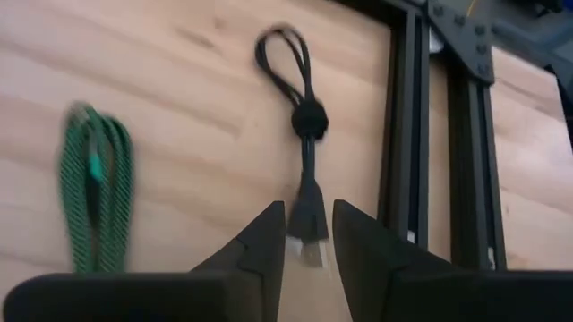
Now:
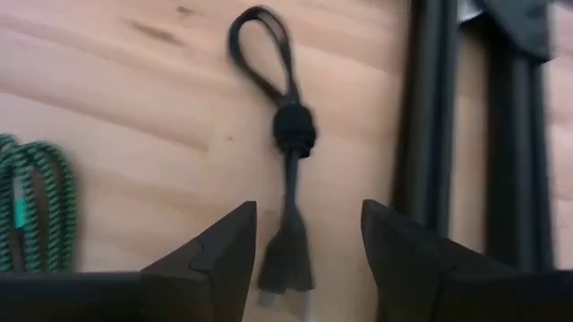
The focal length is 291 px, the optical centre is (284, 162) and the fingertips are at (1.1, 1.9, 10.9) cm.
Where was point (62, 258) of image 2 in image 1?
[124, 213]
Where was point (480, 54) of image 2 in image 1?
[443, 79]
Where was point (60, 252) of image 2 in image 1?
[124, 207]
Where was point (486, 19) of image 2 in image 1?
[446, 53]
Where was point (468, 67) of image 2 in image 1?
[436, 88]
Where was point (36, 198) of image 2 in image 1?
[107, 161]
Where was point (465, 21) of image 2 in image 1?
[433, 54]
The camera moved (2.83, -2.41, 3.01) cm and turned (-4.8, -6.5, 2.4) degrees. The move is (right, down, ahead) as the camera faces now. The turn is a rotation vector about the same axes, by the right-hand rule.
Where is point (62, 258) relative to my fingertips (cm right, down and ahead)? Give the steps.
Same point in image 1: (124, 213)
Lens distortion: small
Without the rotation = (124, 213) rotated by (4.8, 6.5, -2.4) degrees = (168, 192)
Shift in x = 168 − 62 = 106 px
Pixels from centre = 168 − 284 = -116 px
Depth = (focal length × move right − pixels from centre × move ahead) / shift = (291 × 2.83 − (-116) × 3.01) / 106 = (823.53 − (-349.16)) / 106 = 1172.69 / 106 = 11.1 cm
Right of the camera = (x − centre x) × depth / focal length = (62 − 284) × 11.1 / 291 = -8.5 cm
Down from the camera = (y − centre y) × depth / focal length = (258 − 162) × 11.1 / 291 = 3.7 cm
Offset = (right, down, depth) − fingertips = (-8.5, 3.7, 11.1) − (1.1, 1.9, 10.9) = (-9.6, 1.8, 0.2) cm
Would the fingertips close on that exact spot? no
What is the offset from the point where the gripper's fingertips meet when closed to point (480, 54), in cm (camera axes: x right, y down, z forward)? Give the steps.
Same point in image 1: (443, 79)
Lens distortion: small
Without the rotation = (443, 79) rotated by (4.8, 6.5, -2.4) degrees = (490, 36)
Shift in y = 36 − 54 = -18 px
Pixels from centre = 36 − 162 = -126 px
Depth = (focal length × move down − pixels from centre × move ahead) / shift = (291 × (-2.41) − (-126) × 3.01) / (-18) = (-701.31 − (-379.26)) / (-18) = -322.05 / (-18) = 17.9 cm
Right of the camera ≈ 12.3 cm
Down from the camera ≈ -6.8 cm
Offset = (right, down, depth) − fingertips = (12.3, -6.8, 17.9) − (1.1, 1.9, 10.9) = (11.2, -8.7, 7.0) cm
Would the fingertips close on that exact spot? no
